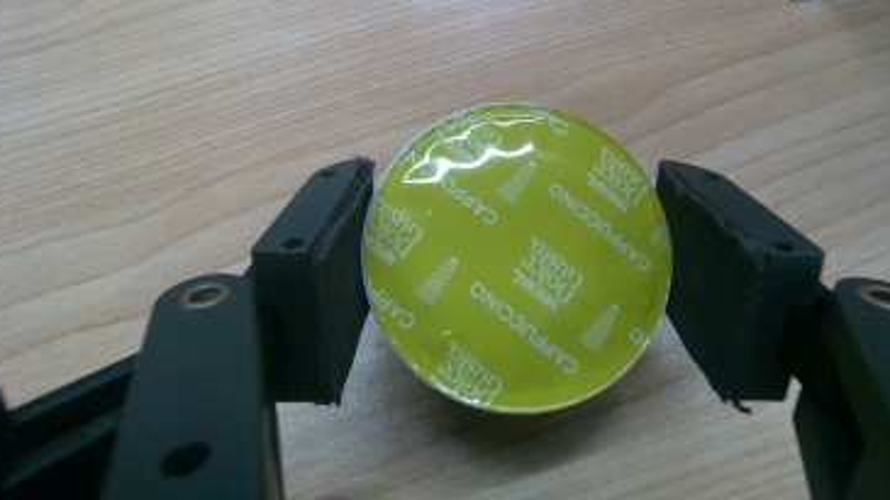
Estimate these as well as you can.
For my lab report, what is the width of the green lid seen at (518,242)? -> Somewhere near 48 mm.
